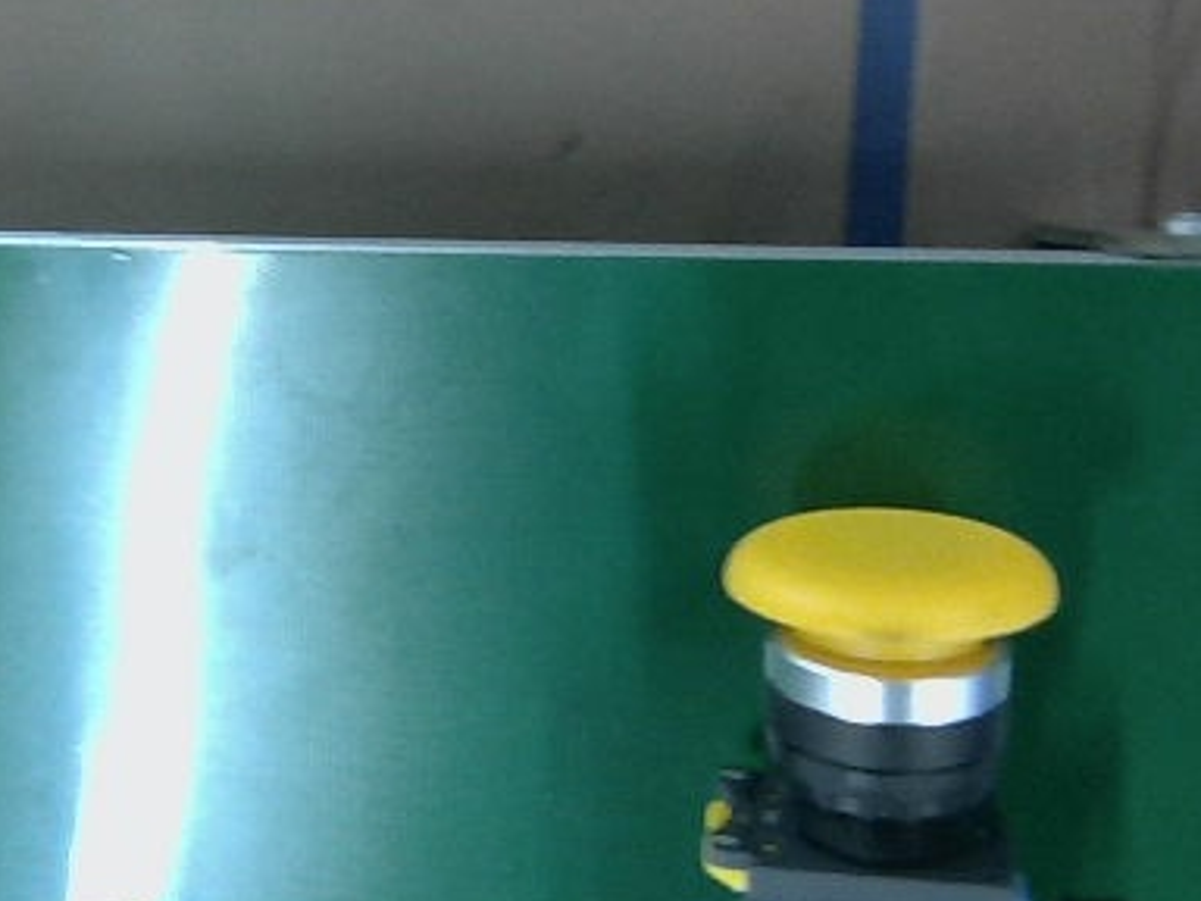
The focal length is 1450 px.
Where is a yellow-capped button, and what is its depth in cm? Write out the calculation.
Pixel: (874, 586)
Endpoints: (728, 560), (1049, 613)
Size in pixels = sqrt((1049 - 728)**2 + (613 - 560)**2) = 325 px
Physical size ~ 4.0 cm
Depth = focal length * physical size / size in pixels = 1450 * 4.0 / 325 = 17.8 cm
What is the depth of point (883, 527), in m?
0.192
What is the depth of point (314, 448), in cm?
21.5
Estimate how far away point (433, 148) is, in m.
0.274
